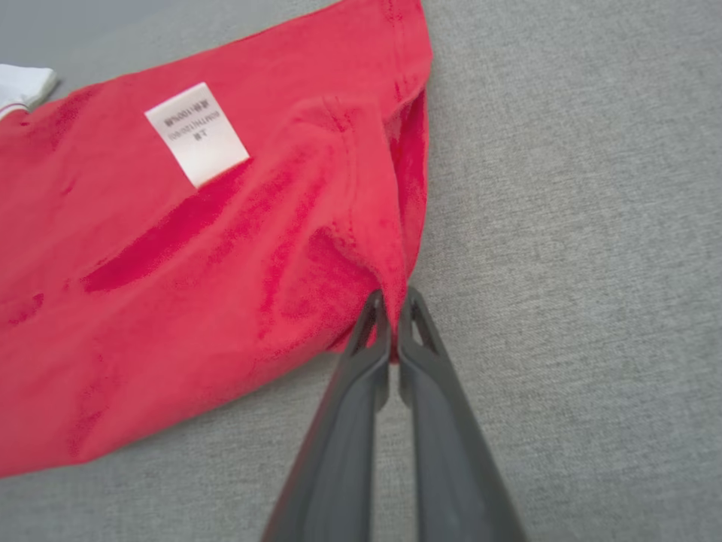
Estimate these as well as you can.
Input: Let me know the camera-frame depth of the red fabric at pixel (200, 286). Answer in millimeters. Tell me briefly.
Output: Roughly 167 millimetres from the viewpoint.
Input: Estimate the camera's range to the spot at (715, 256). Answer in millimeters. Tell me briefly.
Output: Close to 126 millimetres.
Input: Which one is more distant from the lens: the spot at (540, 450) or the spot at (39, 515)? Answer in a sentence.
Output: The spot at (39, 515) is more distant.
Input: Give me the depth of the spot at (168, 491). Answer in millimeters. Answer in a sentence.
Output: The spot at (168, 491) sits about 148 millimetres away.
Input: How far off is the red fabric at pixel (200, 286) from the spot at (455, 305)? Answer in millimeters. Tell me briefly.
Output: About 110 millimetres.
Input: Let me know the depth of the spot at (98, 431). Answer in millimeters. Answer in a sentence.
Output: It's 157 millimetres away.
